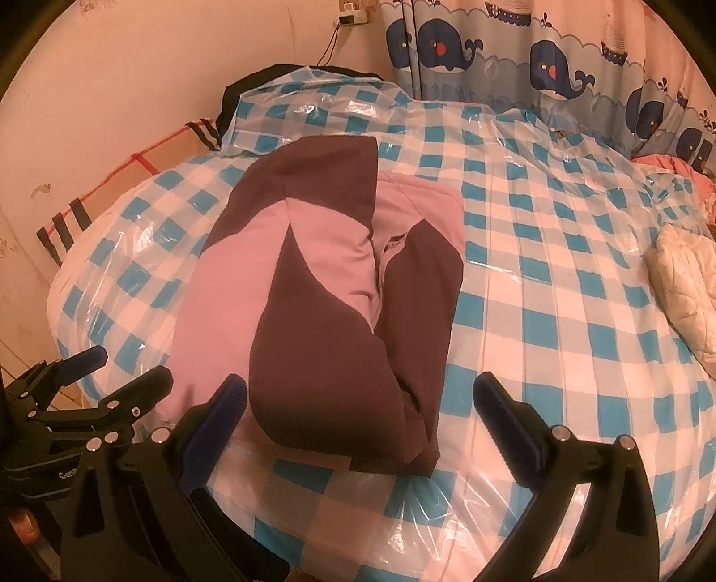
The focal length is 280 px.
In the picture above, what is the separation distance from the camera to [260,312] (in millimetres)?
181

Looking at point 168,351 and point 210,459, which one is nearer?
point 210,459

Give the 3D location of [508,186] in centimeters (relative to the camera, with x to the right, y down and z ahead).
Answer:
(34.0, -25.2, 52.1)

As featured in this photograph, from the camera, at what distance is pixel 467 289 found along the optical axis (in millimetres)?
356

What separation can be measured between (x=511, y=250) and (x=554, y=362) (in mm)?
204

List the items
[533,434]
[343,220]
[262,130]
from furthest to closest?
[262,130]
[343,220]
[533,434]

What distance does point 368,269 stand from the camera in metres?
0.221

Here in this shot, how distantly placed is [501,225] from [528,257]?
8.7 centimetres

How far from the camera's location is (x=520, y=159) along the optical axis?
54.5 cm

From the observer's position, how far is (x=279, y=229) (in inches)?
8.49

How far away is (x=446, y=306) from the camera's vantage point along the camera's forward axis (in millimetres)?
211

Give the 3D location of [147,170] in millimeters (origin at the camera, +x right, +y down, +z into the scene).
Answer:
(-528, -318, 485)

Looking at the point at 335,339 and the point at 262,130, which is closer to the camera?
the point at 335,339

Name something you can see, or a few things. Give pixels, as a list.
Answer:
- white quilted garment (689, 287)

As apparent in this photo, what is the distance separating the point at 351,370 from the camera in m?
0.145

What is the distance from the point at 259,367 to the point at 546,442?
15.0 centimetres

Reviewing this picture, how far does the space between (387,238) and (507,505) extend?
0.931 ft

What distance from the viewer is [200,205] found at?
500 mm
